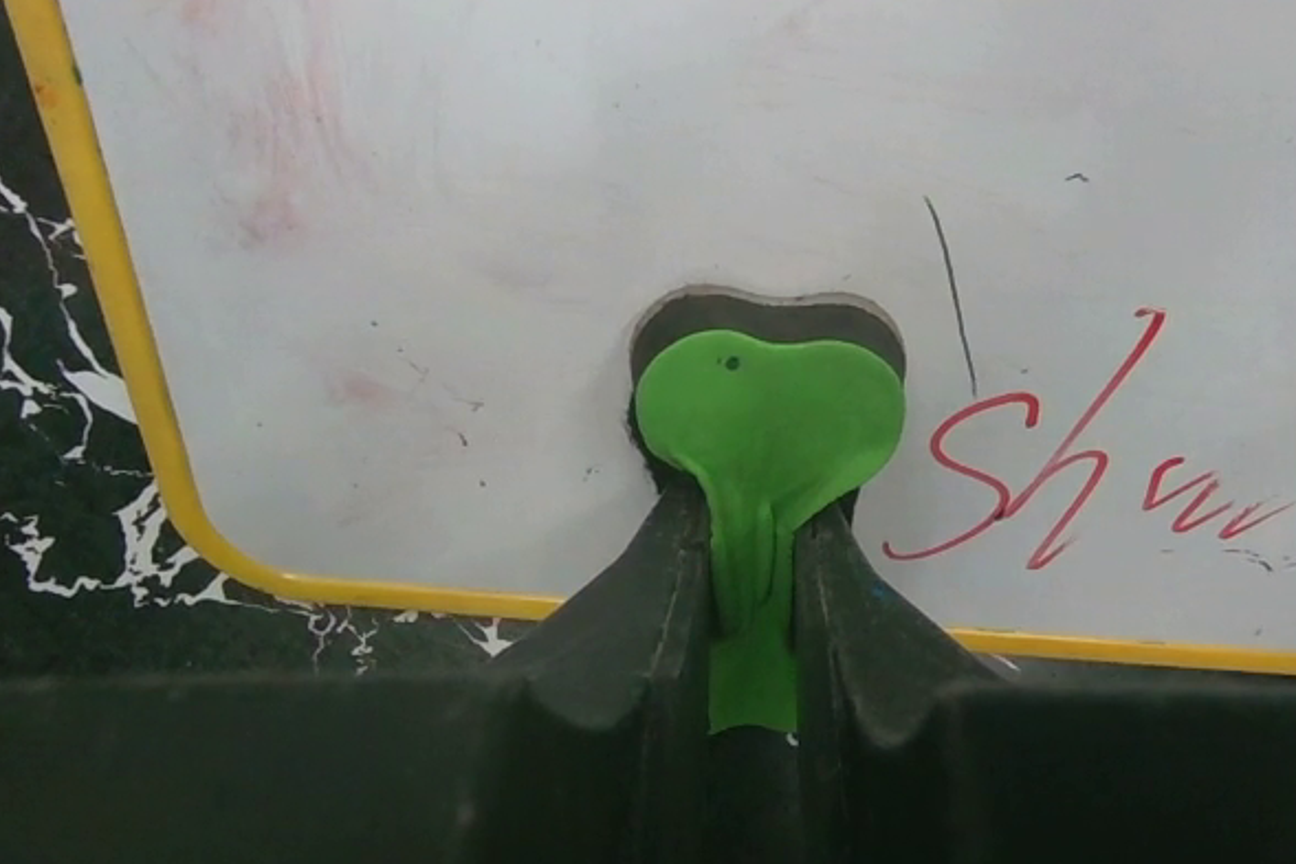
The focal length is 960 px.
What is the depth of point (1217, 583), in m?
0.167
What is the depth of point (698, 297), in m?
0.136
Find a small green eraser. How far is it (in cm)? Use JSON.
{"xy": [766, 383], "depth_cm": 12.3}
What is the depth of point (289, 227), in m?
0.134
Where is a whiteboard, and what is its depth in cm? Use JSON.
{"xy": [1286, 108], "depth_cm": 12.2}
